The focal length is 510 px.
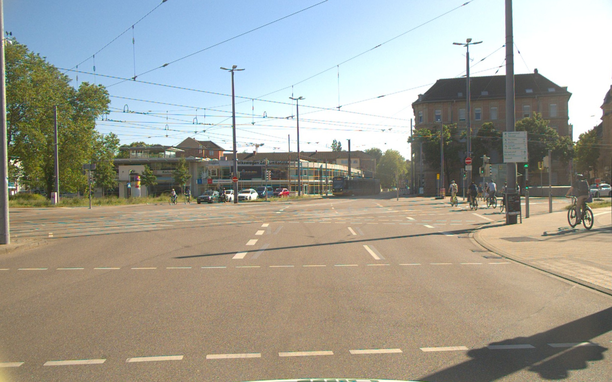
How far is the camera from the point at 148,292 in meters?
7.90

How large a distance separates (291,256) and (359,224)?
993cm

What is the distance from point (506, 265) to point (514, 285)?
245 centimetres

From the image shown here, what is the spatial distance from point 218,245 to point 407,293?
7953 mm

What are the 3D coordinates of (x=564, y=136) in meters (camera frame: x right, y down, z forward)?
(37.29, -7.18, 75.64)

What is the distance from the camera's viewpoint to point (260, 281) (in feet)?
29.1

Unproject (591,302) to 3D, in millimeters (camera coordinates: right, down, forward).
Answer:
(3939, 1543, 7229)

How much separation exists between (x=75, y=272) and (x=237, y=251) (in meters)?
4.31

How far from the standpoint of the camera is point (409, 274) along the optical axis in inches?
384

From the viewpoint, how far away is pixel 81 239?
16.0m

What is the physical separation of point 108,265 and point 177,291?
133 inches

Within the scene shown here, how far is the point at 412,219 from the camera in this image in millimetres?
24673

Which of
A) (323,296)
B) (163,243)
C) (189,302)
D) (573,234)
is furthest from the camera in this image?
(573,234)

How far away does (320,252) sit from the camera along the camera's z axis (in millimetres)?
13079

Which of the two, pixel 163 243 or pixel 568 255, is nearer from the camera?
pixel 568 255

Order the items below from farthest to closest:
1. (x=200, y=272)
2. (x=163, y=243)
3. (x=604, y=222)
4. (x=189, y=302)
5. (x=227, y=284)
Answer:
1. (x=604, y=222)
2. (x=163, y=243)
3. (x=200, y=272)
4. (x=227, y=284)
5. (x=189, y=302)

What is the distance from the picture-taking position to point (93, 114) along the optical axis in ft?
245

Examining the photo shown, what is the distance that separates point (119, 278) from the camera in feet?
30.2

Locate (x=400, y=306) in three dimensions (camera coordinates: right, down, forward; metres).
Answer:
(1.20, 1.51, 6.84)

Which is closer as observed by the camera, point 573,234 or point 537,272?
point 537,272

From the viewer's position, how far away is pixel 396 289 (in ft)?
26.8

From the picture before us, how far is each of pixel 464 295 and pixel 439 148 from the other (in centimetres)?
7360

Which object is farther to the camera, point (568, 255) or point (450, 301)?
point (568, 255)
